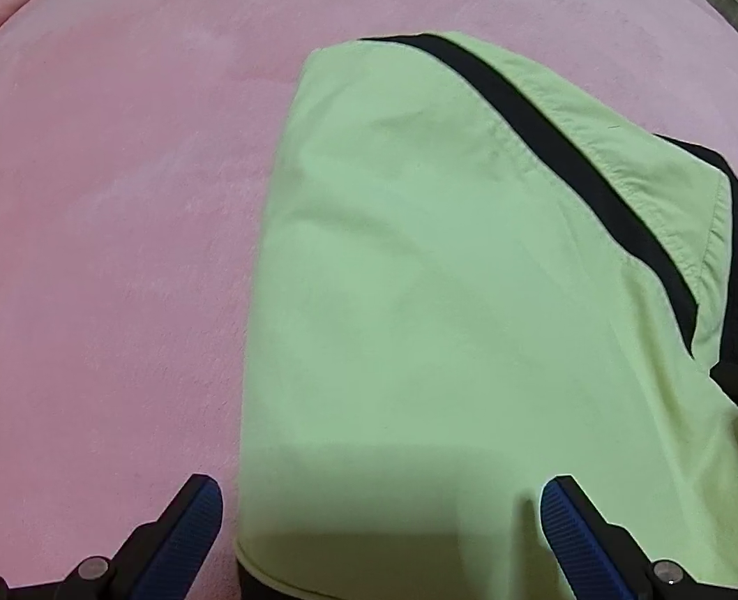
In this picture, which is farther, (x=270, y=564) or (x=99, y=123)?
(x=99, y=123)

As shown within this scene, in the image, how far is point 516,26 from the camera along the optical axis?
26.0 cm

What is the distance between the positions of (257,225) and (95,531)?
138 mm

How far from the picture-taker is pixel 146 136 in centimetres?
20.0

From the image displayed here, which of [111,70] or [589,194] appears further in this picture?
[111,70]

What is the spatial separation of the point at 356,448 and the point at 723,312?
179 millimetres

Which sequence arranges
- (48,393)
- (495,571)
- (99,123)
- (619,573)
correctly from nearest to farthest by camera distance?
(619,573) < (495,571) < (48,393) < (99,123)

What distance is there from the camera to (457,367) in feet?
0.425

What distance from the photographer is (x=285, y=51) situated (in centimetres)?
23.1

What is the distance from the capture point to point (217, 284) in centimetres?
16.2

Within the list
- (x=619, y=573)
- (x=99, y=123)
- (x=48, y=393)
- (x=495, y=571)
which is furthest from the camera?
(x=99, y=123)

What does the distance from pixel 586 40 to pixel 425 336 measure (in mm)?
297

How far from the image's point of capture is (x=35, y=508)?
0.391 feet

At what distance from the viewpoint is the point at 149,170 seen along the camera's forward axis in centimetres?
18.9

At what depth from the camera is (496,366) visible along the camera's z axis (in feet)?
0.426

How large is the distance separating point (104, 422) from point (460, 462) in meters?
0.130

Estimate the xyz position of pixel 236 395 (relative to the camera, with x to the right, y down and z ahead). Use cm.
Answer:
(-4.6, 3.2, 14.3)

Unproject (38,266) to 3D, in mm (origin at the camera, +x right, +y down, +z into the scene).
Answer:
(-162, -23, 166)

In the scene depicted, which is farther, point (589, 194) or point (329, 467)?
point (589, 194)

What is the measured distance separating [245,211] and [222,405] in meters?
0.083

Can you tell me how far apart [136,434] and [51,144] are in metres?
0.200

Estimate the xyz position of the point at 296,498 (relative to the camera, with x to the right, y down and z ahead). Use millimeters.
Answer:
(-21, 56, 113)

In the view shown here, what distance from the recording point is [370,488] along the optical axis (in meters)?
0.114
